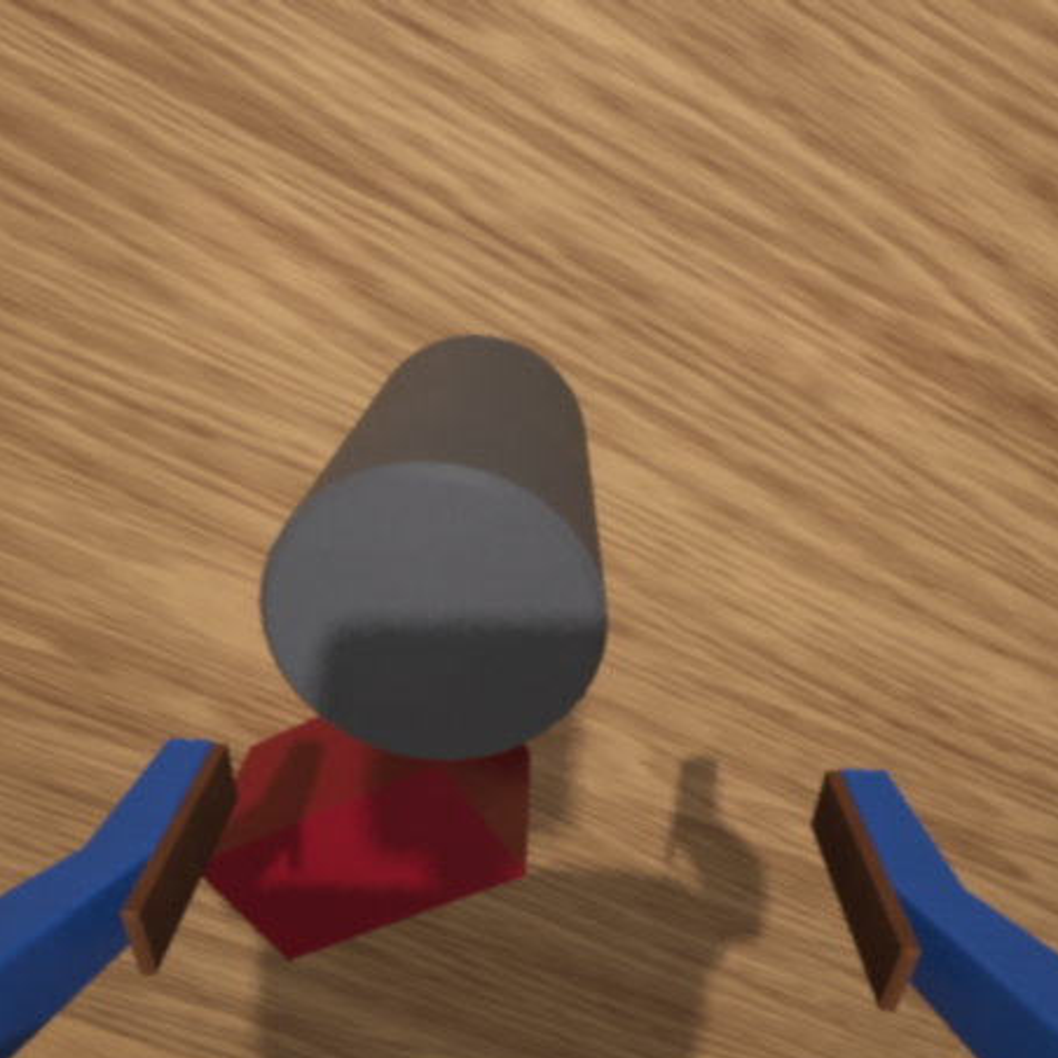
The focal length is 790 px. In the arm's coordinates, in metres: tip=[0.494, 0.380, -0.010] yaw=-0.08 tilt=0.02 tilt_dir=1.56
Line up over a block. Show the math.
Block: pixel (363, 834)
Spot straight below the gripper: (534, 538)
Error right in the picture ≈ -0.032 m
Error up in the picture ≈ -0.051 m
Picture right, in the arm's axes = (cos(yaw), sin(yaw)) = (cos(-0.08), sin(-0.08)) = (0.997, -0.080)
Picture up, in the arm's axes = (-sin(yaw), cos(yaw)) = (0.080, 0.997)
Move = error right × picture right + error up × picture up = -0.032 × (0.997, -0.080) + (-0.051) × (0.080, 0.997) = (-0.036, -0.048) m
Target = tip + move = (0.494, 0.380) + (-0.036, -0.048) = (0.458, 0.332) m
Distance to move = √((-0.036)² + (-0.048)²) = 0.060 m
Lined up already (within 0.02 m)? 0.060 ≥ 0.02, so no
